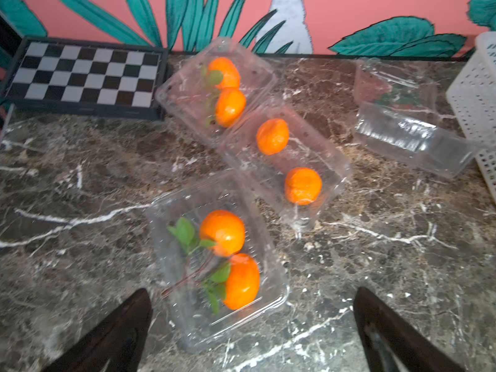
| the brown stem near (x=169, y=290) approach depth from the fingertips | 13.5 cm |
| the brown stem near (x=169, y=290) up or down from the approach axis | Down |
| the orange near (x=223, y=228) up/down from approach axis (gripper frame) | Down by 8.4 cm |
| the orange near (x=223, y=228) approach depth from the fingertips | 15.2 cm |
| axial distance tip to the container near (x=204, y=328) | 10.5 cm |
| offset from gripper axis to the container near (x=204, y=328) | Left by 6.1 cm / down by 20.7 cm |
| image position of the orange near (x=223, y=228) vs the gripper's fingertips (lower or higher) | Higher |
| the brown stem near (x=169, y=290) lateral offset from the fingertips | Left by 11.3 cm |
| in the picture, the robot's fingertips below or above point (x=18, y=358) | Above |
